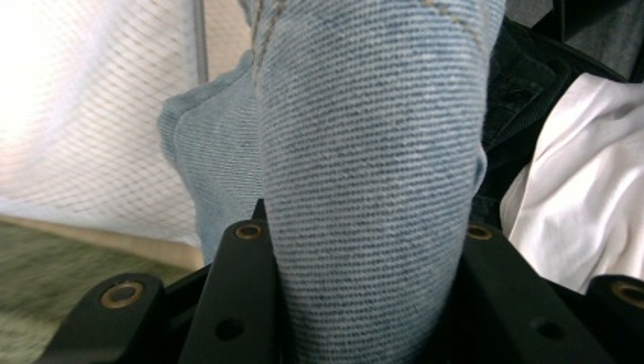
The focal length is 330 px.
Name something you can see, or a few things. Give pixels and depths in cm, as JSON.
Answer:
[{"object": "white cloth", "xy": [585, 197], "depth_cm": 28.4}, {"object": "denim", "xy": [371, 175], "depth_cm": 5.9}]

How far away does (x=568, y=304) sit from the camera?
6.7 cm

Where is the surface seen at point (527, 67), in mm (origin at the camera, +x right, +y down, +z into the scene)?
(206, -114, 325)

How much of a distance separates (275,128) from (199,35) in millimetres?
218

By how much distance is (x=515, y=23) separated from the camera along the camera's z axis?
0.35 metres

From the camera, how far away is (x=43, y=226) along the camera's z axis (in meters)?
0.23

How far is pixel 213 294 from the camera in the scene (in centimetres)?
6.1

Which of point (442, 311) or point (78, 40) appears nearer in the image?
point (442, 311)

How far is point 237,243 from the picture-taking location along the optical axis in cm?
7.8

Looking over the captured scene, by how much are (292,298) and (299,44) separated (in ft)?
0.16

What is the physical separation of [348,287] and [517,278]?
3.3cm

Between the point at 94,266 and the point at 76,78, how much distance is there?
13.3 centimetres

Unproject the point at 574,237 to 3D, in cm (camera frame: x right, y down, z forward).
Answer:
(21.9, 4.8, 28.0)

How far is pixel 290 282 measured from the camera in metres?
0.07

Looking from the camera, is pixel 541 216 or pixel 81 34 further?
pixel 541 216

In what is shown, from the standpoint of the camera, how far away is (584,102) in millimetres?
298

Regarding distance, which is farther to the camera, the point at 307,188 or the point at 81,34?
the point at 81,34

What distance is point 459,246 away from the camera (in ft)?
0.23
